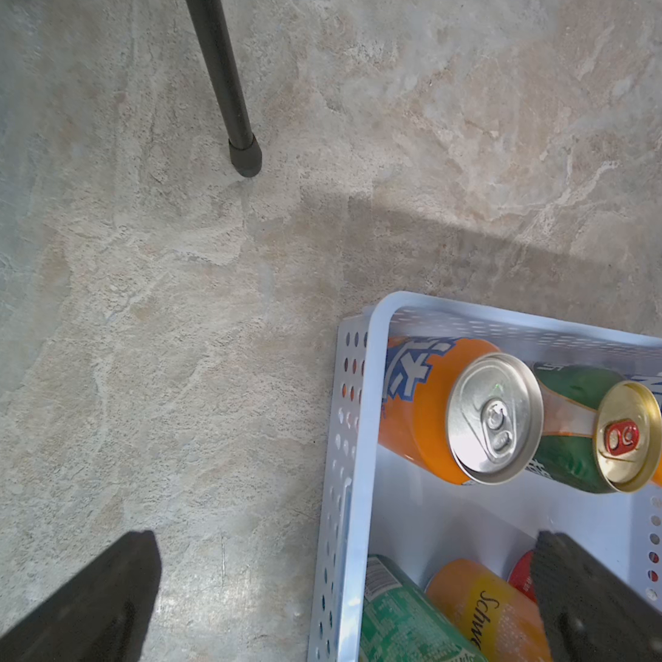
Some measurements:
**Does the orange can at pixel column 463, row 395 stretch wider than 100 mm?
A. Yes
B. No**
B. No

**Looking at this photo, what's the depth of the orange can at pixel column 463, row 395?
A. 174 mm
B. 303 mm**
A. 174 mm

**How much distance separates the camera from the bright green can at pixel column 600, row 445?
A. 203 mm
B. 323 mm**
A. 203 mm

